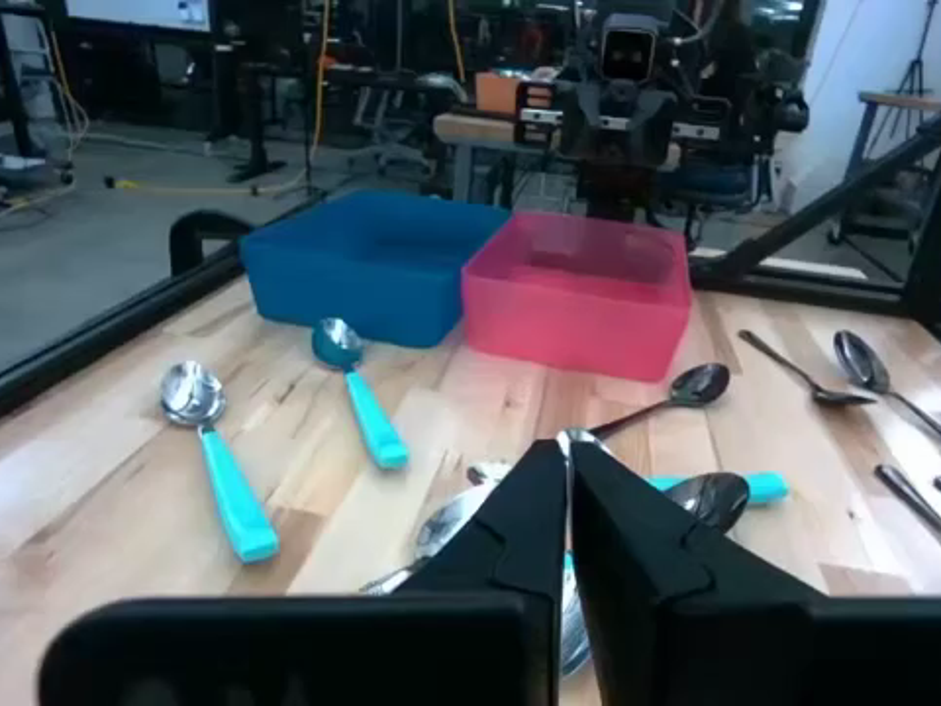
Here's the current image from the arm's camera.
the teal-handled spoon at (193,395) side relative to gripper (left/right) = left
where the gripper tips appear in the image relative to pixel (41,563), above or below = above
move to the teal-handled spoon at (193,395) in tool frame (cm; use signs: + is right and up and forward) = [-21, -10, 28]
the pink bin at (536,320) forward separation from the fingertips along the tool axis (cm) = 37
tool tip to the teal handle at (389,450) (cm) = 28
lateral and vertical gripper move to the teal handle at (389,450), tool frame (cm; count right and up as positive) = [-8, -12]
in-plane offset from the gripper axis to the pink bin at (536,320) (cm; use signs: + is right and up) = [1, -8]
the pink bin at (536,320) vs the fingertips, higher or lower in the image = higher
